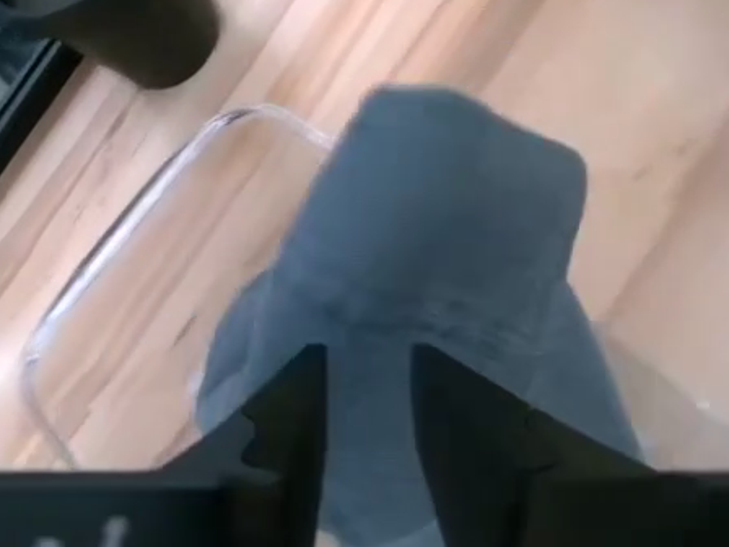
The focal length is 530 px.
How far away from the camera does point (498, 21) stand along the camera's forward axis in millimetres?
309

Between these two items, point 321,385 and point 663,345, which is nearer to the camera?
point 321,385

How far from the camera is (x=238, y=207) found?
316mm

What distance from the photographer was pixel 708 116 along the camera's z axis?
271 millimetres

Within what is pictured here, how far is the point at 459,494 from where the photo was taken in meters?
0.080

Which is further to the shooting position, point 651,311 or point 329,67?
point 329,67

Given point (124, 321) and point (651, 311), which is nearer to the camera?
point (651, 311)

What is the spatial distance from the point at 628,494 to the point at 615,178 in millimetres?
260

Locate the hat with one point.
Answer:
[451, 227]

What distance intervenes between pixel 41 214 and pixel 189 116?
12.6cm

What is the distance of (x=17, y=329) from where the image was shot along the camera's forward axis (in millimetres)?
331

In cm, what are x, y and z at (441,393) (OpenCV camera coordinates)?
(1.2, 1.9, 8.6)

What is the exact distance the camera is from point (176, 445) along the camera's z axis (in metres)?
0.289

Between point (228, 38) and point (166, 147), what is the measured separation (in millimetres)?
85

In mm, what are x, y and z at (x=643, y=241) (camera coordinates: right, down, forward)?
(134, -15, 263)

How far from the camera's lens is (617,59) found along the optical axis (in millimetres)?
288

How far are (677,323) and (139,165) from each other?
32.1cm

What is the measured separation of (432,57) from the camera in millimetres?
312
